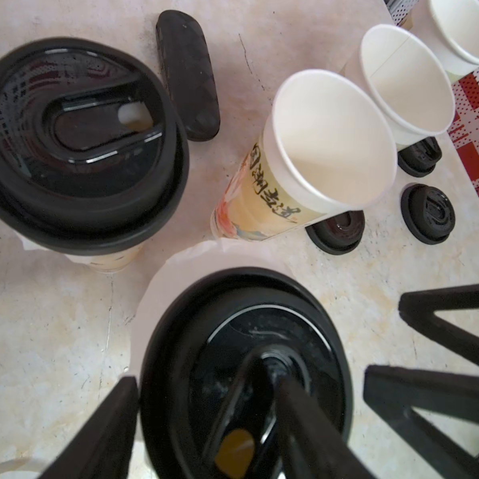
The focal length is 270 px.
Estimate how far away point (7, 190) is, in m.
0.092
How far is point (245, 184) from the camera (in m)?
0.200
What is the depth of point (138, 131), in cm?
11.4
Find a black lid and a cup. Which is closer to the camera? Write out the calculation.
Black lid: at (427, 207), depth ≈ 39.4 cm
Cup: at (392, 65), depth ≈ 22.5 cm
Depths: 22.5 < 39.4
Answer: cup
